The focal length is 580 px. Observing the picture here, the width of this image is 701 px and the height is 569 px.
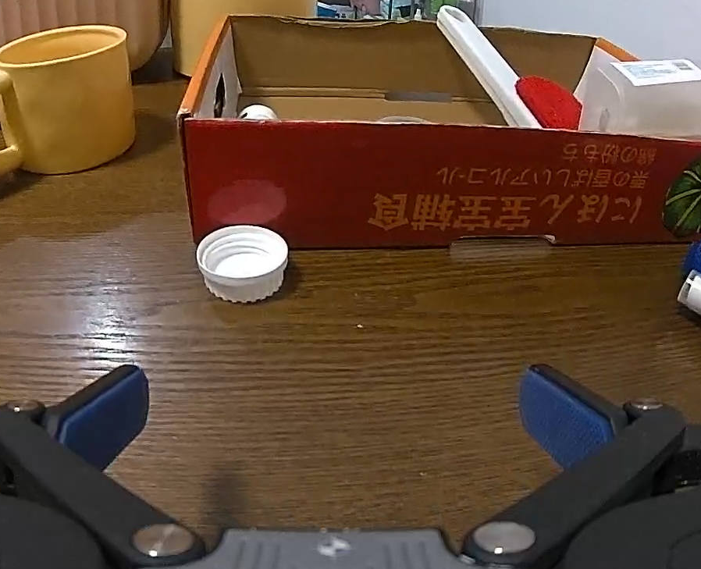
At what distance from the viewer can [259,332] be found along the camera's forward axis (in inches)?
9.58

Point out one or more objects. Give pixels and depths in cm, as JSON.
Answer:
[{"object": "white ribbed screw cap", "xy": [243, 264], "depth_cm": 25.6}]

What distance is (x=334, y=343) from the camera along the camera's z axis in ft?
0.789

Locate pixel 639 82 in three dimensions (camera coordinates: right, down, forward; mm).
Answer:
(147, -99, 256)

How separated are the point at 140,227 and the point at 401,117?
230mm

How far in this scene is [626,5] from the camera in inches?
43.92

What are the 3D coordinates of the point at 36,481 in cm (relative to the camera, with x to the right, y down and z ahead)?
(-4.4, 2.9, 7.1)

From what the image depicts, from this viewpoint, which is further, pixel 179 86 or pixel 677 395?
pixel 179 86

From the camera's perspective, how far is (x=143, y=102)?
0.443 meters

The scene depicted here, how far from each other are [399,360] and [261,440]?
2.63 inches

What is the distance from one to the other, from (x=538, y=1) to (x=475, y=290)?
157.2cm

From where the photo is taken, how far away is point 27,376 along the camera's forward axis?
209 millimetres

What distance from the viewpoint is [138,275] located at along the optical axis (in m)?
0.266

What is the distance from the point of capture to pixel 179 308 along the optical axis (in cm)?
25.1

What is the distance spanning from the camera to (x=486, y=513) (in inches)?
7.10

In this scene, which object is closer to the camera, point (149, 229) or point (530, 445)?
point (530, 445)

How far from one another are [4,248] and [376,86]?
31.9cm

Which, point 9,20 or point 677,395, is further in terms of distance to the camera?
point 9,20
